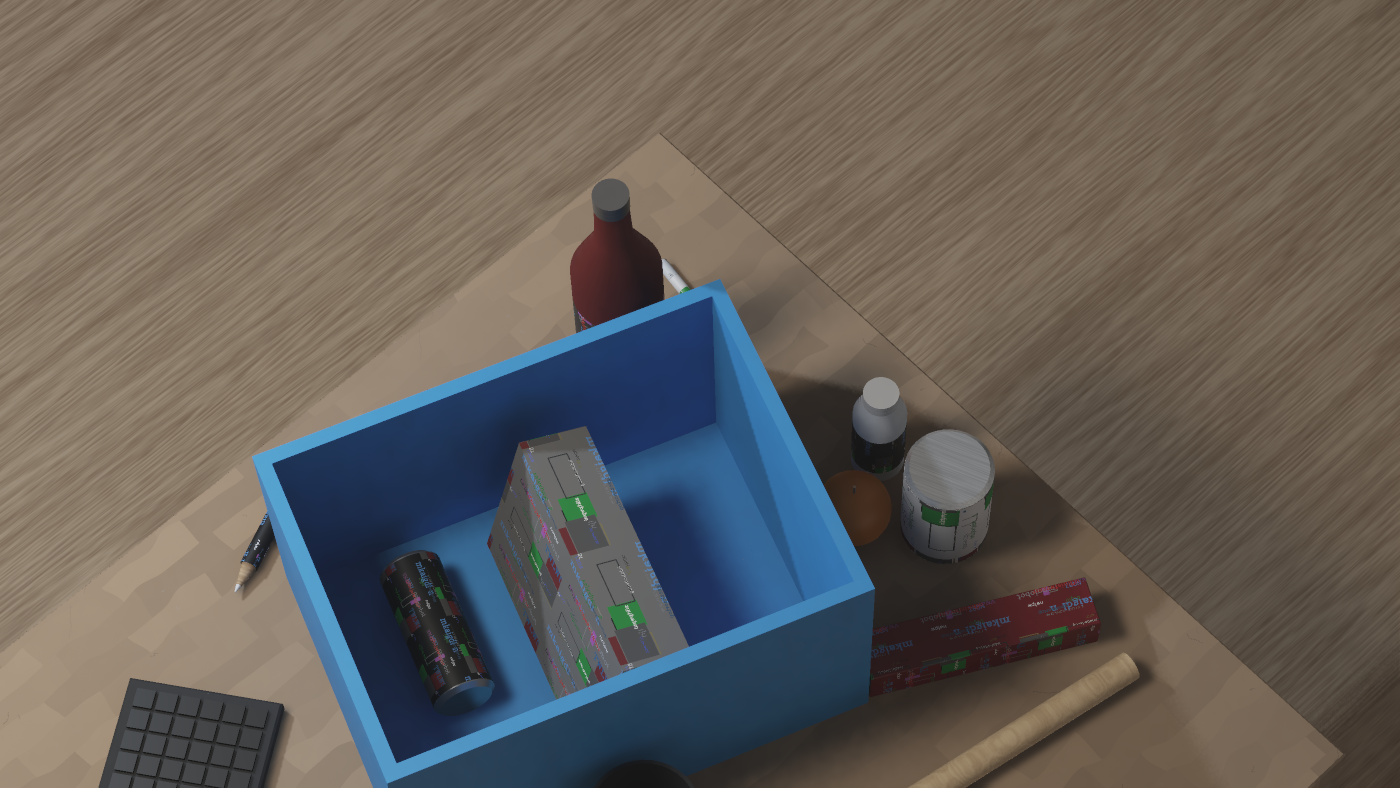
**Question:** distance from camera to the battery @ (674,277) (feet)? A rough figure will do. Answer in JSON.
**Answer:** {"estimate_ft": 10}

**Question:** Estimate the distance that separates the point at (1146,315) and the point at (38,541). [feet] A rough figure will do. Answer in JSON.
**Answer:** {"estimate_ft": 4}

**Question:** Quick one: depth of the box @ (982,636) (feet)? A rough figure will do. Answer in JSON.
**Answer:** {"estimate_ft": 9}

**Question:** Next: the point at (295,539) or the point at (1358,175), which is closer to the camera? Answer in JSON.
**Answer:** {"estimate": "point at (295,539)"}

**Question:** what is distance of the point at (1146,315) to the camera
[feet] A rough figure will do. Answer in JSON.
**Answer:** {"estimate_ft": 13}

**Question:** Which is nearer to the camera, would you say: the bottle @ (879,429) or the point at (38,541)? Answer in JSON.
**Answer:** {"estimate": "bottle @ (879,429)"}

